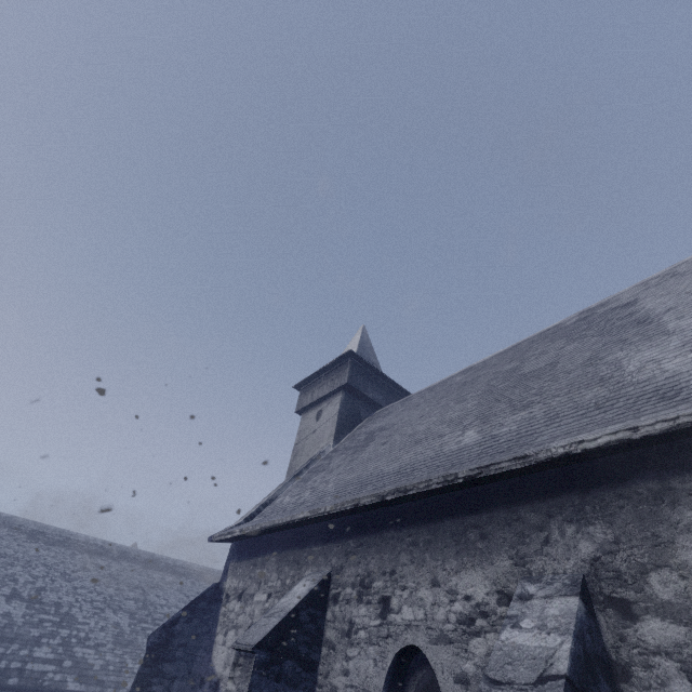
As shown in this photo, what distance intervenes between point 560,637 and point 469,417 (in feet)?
14.8

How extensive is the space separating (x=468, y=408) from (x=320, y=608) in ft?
16.2

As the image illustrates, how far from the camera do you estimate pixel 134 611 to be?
19484 millimetres

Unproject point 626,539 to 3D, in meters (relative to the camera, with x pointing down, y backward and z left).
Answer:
(1.96, -3.52, -2.85)

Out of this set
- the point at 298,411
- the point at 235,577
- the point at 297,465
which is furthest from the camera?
the point at 298,411

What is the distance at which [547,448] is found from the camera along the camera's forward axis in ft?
13.5

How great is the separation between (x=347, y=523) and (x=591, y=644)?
430cm

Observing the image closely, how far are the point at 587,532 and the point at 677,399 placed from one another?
1.76 metres

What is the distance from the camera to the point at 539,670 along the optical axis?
280 centimetres

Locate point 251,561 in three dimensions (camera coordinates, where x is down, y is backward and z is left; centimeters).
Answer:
(539, -865, 236)

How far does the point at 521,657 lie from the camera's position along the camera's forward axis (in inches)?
118

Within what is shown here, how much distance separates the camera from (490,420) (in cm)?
654

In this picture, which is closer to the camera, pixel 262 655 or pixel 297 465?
pixel 262 655

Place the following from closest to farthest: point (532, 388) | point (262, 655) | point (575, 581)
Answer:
point (575, 581), point (262, 655), point (532, 388)

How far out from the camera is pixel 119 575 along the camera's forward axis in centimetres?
2108

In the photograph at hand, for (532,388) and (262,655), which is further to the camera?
(532,388)

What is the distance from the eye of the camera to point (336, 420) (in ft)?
46.1

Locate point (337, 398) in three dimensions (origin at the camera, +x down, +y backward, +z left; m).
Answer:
(2.27, -14.98, 0.35)

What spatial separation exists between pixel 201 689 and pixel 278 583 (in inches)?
114

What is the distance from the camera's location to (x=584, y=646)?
9.89ft

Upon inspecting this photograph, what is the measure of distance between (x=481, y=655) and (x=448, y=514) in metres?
1.61

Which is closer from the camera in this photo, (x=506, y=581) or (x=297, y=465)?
(x=506, y=581)

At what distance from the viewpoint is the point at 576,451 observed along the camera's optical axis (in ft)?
12.7
